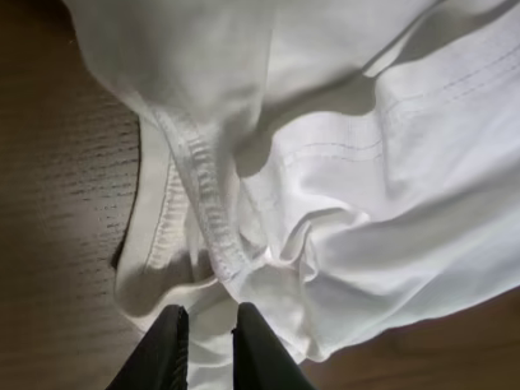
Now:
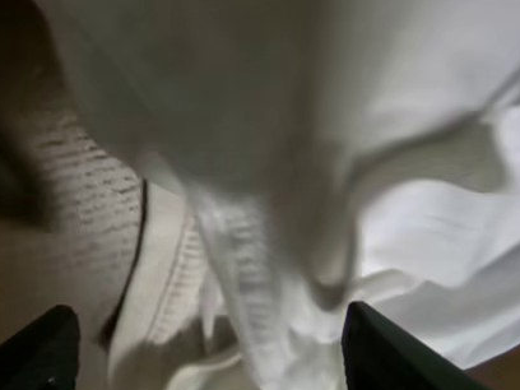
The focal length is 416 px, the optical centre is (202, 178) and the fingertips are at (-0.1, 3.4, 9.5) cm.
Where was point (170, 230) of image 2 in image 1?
[158, 168]
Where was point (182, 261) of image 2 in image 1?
[169, 197]
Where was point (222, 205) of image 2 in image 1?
[182, 132]
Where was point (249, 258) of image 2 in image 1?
[205, 173]
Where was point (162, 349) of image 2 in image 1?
[158, 274]
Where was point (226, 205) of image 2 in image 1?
[185, 132]
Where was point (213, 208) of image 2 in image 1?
[178, 135]
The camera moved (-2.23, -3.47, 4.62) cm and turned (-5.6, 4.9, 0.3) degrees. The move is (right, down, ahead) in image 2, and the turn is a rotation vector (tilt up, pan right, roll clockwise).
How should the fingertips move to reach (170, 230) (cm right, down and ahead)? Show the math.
Same point in image 1: (158, 168)
Lens distortion: small
With the camera's turn undone = (158, 168) rotated by (5.6, -4.9, -0.3) degrees = (121, 127)
Shift in y = 127 - 230 = -103 px
Pixels from centre = 127 - 178 = -51 px
Depth = (focal length × move down - pixels from centre × move ahead) / shift = (416 × (-3.47) - (-51) × 4.62) / (-103) = (-1443.52 - (-235.62)) / (-103) = -1207.9 / (-103) = 11.7 cm
Right of the camera = (x - centre x) × depth / focal length = (170 - 202) × 11.7 / 416 = -0.9 cm
Down from the camera = (y - centre y) × depth / focal length = (230 - 178) × 11.7 / 416 = 1.5 cm
From the fingertips = (right, down, depth) - fingertips = (-0.9, 1.5, 11.7) - (-0.1, 3.4, 9.5) = (-0.8, -1.9, 2.2) cm
Is that point where the fingertips would close? no
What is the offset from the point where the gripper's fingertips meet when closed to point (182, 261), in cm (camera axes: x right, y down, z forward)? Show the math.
Same point in image 1: (169, 197)
Lens distortion: small
With the camera's turn undone = (169, 197) rotated by (5.6, -4.9, -0.3) degrees = (133, 157)
Shift in y = 157 - 261 = -104 px
Pixels from centre = 157 - 178 = -21 px
Depth = (focal length × move down - pixels from centre × move ahead) / shift = (416 × (-3.47) - (-21) × 4.62) / (-104) = (-1443.52 - (-97.02)) / (-104) = -1346.5 / (-104) = 12.9 cm
Right of the camera = (x - centre x) × depth / focal length = (182 - 202) × 12.9 / 416 = -0.6 cm
Down from the camera = (y - centre y) × depth / focal length = (261 - 178) × 12.9 / 416 = 2.6 cm
From the fingertips = (right, down, depth) - fingertips = (-0.6, 2.6, 12.9) - (-0.1, 3.4, 9.5) = (-0.5, -0.8, 3.4) cm
Is that point where the fingertips would close? no
